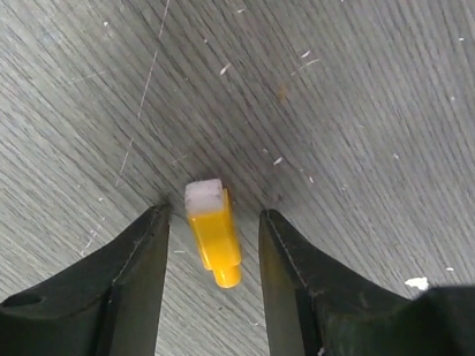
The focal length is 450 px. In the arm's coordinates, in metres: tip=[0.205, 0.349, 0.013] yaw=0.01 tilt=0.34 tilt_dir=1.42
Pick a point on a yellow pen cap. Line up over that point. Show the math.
Yellow pen cap: pixel (212, 232)
Going straight down, the gripper lands at: (212, 215)
Error right in the picture ≈ 0.000 m
Error up in the picture ≈ 0.001 m
Picture right, in the arm's axes = (cos(yaw), sin(yaw)) = (cos(0.01), sin(0.01)) = (1.000, 0.010)
Picture up, in the arm's axes = (-sin(yaw), cos(yaw)) = (-0.010, 1.000)
Move = error right · picture right + error up · picture up = 0.000 · (1.000, 0.010) + 0.001 · (-0.010, 1.000) = (0.000, 0.001) m
New position = tip + move = (0.205, 0.349) + (0.000, 0.001) = (0.205, 0.350) m
Length of the move = √(0.000² + 0.001²) = 0.001 m
Lined up to begin with (within 0.02 m)? 0.001 < 0.02, so yes
